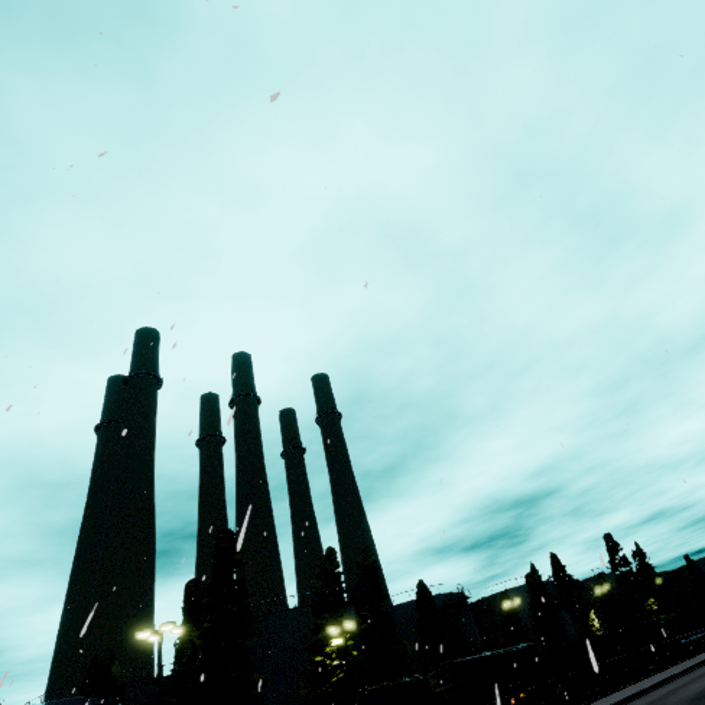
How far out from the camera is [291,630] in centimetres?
4459

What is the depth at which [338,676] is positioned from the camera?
3731 centimetres

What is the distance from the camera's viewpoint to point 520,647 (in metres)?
39.0

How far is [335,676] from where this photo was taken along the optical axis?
3814cm

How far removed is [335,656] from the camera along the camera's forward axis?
39377 millimetres

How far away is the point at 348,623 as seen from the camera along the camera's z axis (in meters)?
38.9

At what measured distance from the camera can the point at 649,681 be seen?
4049 centimetres

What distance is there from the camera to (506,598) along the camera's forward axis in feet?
201

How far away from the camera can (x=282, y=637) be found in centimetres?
4404
